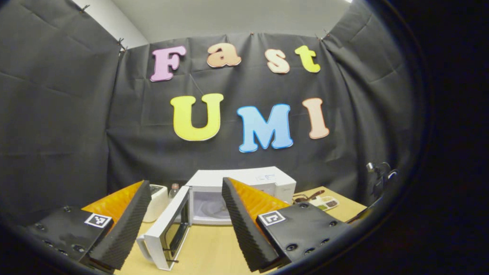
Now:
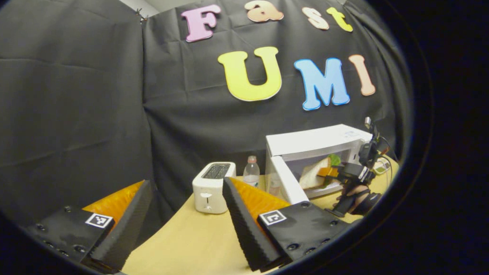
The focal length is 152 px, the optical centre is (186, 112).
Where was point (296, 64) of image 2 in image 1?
[239, 110]
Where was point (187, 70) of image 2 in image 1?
[145, 107]
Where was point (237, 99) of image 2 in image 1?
[179, 138]
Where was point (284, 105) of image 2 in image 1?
[222, 146]
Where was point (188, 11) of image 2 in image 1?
[159, 49]
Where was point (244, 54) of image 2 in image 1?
[193, 99]
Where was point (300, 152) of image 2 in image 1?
[206, 187]
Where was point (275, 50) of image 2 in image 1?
[221, 97]
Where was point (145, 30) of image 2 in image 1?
[121, 63]
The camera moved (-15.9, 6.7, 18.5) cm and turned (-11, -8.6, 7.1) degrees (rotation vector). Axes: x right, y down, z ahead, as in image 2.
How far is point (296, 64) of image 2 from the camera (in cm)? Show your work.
Match in image 1: (239, 110)
Lens distortion: too large to triangulate
Estimated depth: about 63.8 cm
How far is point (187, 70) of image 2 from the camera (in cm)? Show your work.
Match in image 1: (145, 107)
Lens distortion: too large to triangulate
Estimated depth: about 88.8 cm
